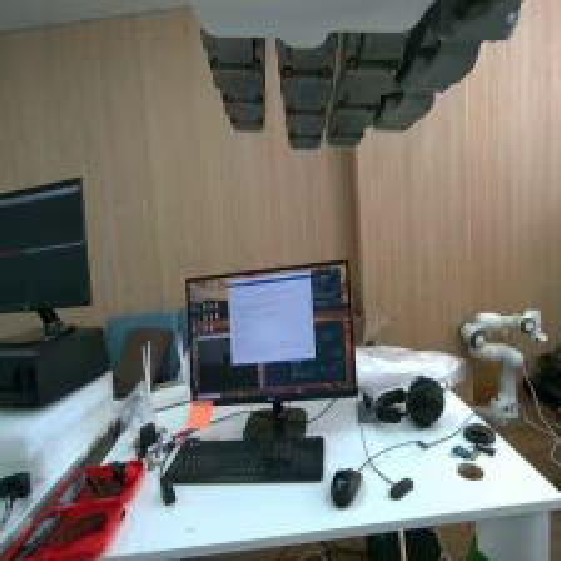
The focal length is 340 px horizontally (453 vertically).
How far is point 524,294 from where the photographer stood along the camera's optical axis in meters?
2.63

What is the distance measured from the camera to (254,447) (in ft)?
3.29

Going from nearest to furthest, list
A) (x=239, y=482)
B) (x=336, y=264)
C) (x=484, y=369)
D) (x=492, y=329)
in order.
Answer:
(x=239, y=482) < (x=336, y=264) < (x=492, y=329) < (x=484, y=369)

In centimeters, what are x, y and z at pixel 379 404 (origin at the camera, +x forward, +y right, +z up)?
(109.1, 30.4, -30.0)

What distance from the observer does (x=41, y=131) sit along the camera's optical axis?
8.886 feet

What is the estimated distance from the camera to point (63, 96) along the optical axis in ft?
8.83

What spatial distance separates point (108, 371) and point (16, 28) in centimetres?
256.3

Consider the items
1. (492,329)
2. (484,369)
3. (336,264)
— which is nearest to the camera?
(336,264)

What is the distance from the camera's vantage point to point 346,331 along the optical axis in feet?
3.47

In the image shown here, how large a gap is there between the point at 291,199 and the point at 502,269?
1.67m

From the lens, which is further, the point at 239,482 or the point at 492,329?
the point at 492,329

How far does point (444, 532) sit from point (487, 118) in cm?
217.3

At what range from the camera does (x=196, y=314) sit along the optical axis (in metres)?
1.13

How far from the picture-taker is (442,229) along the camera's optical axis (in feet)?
8.37

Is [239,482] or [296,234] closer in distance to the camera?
[239,482]

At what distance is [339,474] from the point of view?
82.1cm

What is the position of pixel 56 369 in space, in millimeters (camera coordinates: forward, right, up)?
(1110, -742, -221)

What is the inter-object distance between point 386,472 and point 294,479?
9.28 inches

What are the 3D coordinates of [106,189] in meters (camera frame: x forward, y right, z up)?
(2.729, -1.419, 0.546)

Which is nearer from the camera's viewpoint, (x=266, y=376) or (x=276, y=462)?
(x=276, y=462)

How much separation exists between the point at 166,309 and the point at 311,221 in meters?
1.29

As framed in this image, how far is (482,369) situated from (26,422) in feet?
9.40

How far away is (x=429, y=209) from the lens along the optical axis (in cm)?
253.7
